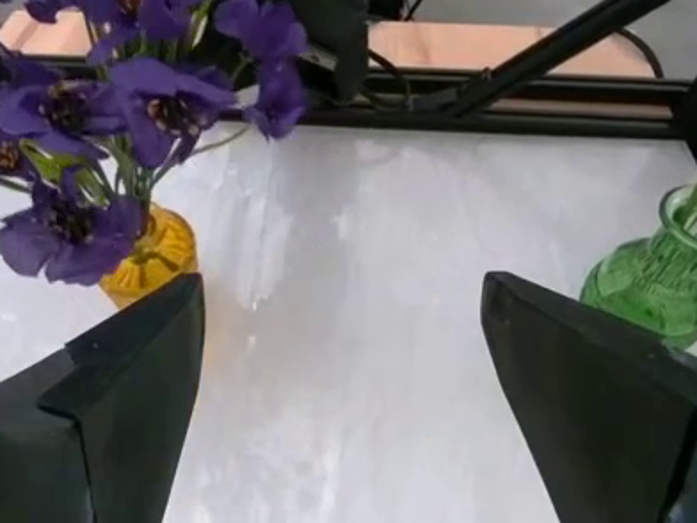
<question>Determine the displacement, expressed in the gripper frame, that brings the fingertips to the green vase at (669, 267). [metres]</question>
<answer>Go 0.216 m right, 0.094 m down and 0.212 m forward.</answer>
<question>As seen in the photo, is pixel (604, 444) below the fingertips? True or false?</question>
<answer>True.</answer>
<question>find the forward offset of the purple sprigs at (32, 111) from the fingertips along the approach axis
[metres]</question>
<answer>Around 0.058 m forward.</answer>
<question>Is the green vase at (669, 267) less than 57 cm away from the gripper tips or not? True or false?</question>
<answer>True</answer>
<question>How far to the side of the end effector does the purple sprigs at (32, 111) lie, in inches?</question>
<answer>3.1 in left.</answer>
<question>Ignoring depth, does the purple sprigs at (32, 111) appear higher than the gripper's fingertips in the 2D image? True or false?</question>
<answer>True.</answer>
